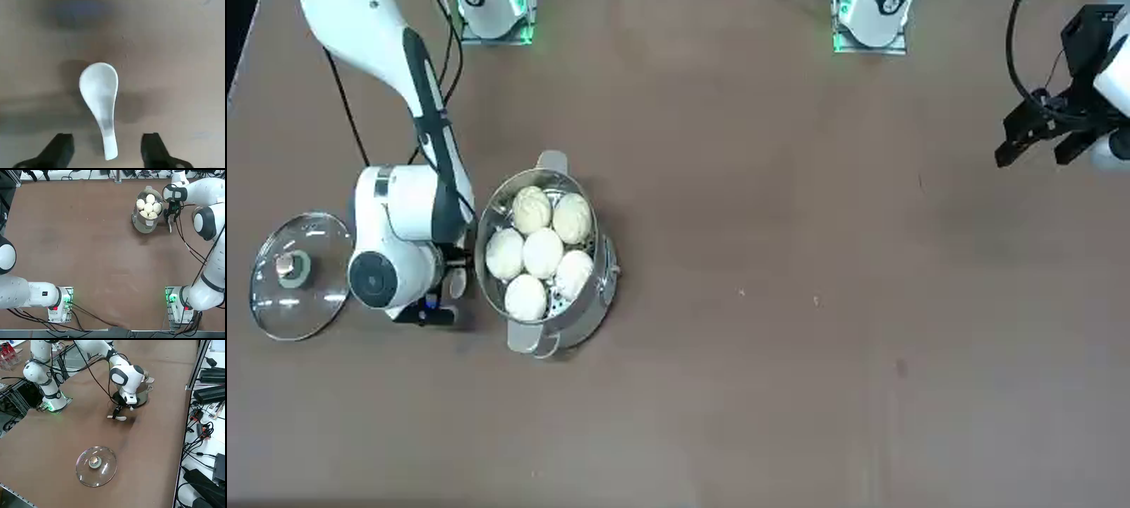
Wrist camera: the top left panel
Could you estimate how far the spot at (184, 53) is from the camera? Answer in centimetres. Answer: 16.4
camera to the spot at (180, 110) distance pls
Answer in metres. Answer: 0.203
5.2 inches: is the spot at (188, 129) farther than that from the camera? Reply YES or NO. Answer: YES.
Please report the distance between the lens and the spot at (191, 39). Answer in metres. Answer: 0.158
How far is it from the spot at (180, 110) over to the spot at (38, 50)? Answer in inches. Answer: 6.6
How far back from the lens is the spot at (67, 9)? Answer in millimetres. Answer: 132
